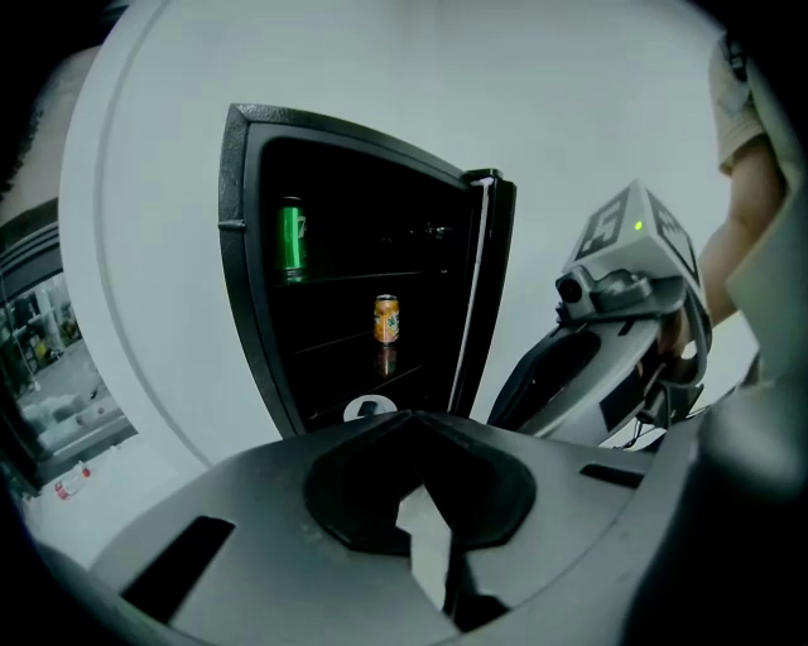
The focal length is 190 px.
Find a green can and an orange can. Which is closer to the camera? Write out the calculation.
Green can: pixel (291, 234), depth ~ 24.1 cm
Orange can: pixel (385, 317), depth ~ 44.9 cm
Compare the depths: 24.1 < 44.9
Closer: green can
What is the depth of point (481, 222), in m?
0.303
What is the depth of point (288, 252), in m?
0.248
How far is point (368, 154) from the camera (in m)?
0.159
